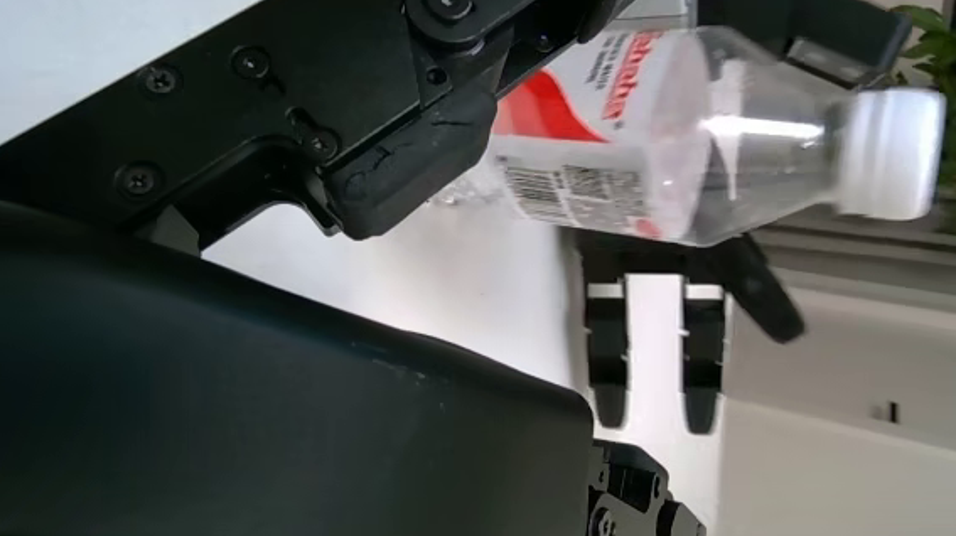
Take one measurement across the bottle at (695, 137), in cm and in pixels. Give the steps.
Physical span ~ 6.3 cm
Edge pixels: (679, 241), (712, 28)
Span in pixels = sqrt((712 - 679)**2 + (241 - 28)**2) = 216 px
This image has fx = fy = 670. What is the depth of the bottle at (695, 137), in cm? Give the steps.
Depth = focal length * physical span / span in pixels = 670 * 6.3 / 216 = 19.5 cm
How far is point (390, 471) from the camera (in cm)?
6.5
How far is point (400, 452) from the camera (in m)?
0.066
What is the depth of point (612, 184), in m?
0.191
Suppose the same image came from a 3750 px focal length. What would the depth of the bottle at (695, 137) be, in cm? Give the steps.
Depth = focal length * physical span / span in pixels = 3750 * 6.3 / 216 = 109.4 cm
